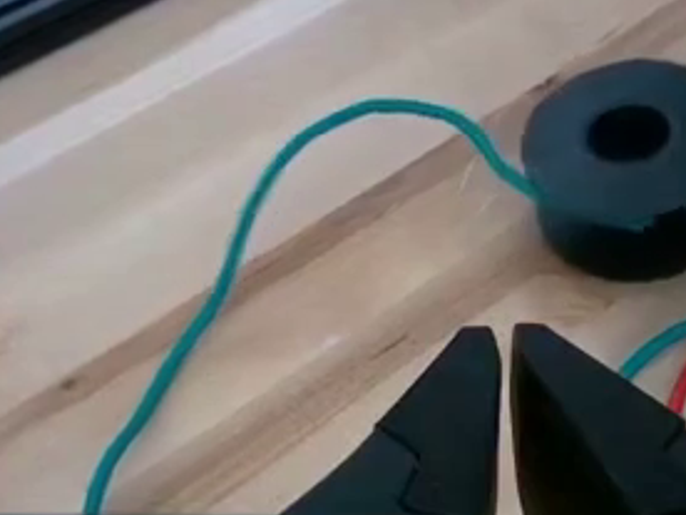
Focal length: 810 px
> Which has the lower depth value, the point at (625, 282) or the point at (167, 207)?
Going with the point at (625, 282).
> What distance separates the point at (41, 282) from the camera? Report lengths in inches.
The camera is 11.5 inches from the point at (41, 282).
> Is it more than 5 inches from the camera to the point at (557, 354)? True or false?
False
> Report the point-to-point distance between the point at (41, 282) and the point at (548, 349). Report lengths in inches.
About 9.3 inches apart.
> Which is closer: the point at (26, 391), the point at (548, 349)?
I'd say the point at (548, 349).
